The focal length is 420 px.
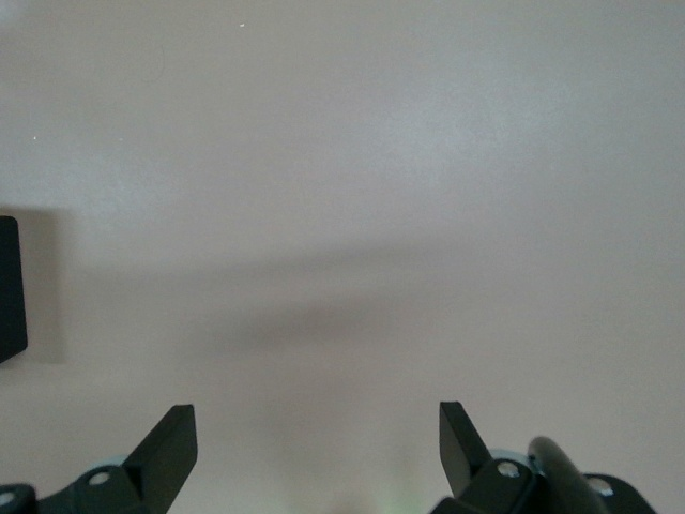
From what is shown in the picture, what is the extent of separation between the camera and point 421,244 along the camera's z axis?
22.90 inches

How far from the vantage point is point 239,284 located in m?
0.622

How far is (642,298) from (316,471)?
1.794ft

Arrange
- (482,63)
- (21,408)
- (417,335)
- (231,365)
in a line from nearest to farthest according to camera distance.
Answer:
1. (482,63)
2. (417,335)
3. (231,365)
4. (21,408)

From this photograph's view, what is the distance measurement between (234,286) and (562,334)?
0.479 metres

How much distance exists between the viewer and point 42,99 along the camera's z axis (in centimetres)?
60.7

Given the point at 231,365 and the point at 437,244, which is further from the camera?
the point at 231,365

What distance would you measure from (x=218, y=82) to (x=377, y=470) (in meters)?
0.627

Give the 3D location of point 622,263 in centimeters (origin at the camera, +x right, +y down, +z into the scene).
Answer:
(37.5, 0.7, 55.6)

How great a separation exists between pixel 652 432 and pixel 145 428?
0.782m

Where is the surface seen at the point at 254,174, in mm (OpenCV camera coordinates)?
(-130, -121, 591)

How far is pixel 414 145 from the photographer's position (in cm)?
56.0

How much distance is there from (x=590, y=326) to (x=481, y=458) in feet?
1.808

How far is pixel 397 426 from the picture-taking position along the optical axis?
0.633m

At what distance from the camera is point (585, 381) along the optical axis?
588 mm

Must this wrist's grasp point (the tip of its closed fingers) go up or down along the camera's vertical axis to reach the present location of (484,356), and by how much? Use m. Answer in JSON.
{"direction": "down", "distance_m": 0.081}

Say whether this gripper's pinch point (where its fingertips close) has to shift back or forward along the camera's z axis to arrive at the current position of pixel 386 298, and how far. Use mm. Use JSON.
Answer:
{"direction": "forward", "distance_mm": 436}

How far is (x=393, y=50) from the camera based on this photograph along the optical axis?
542 mm

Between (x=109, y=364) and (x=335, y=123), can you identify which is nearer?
(x=335, y=123)

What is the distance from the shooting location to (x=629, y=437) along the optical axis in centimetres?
59.5

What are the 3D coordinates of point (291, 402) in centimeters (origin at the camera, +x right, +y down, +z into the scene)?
(-8.4, 22.4, 64.6)

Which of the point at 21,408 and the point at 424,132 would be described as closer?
the point at 424,132

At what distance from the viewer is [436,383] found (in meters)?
0.614

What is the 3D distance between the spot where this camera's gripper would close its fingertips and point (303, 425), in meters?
0.530

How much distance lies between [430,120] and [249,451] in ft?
1.896

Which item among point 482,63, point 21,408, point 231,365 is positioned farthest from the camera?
point 21,408

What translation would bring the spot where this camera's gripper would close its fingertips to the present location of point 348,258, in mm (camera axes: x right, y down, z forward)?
(15, -60, 433)
